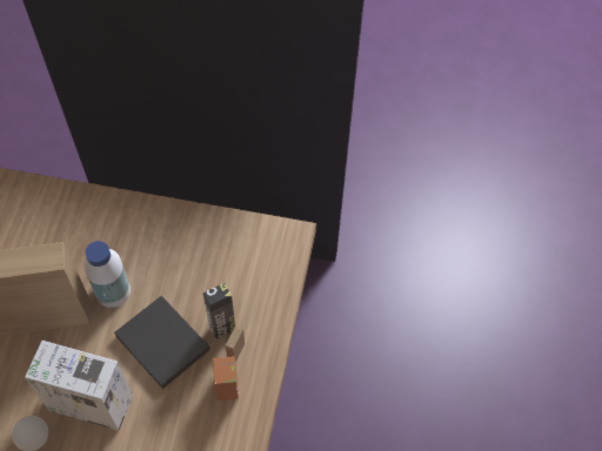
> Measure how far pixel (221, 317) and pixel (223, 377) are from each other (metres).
Roughly 0.082 meters.
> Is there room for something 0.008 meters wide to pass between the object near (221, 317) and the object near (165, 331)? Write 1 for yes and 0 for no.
1
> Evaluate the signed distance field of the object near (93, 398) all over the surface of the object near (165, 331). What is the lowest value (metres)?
Roughly 0.033 meters.
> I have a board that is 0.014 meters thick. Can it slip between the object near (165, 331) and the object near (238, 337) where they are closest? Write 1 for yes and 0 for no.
1
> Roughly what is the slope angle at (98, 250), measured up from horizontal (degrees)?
Roughly 0 deg.
